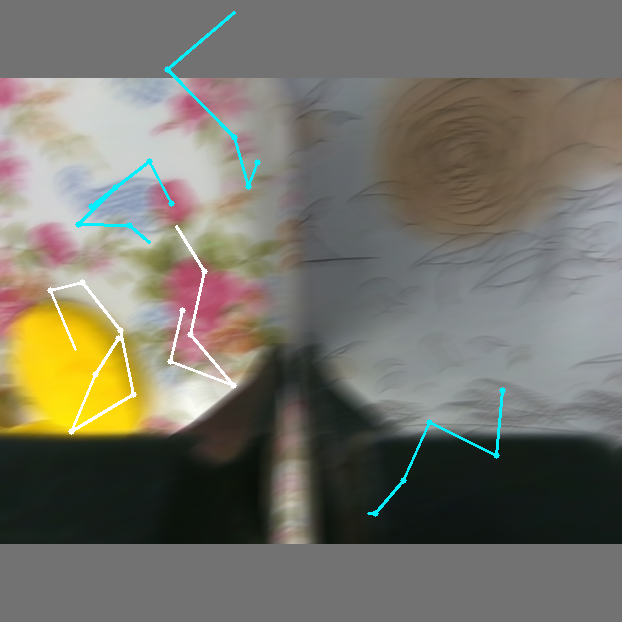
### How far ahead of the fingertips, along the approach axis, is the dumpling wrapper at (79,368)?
7 mm

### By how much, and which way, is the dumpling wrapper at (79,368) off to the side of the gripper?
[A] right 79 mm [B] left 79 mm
[B] left 79 mm

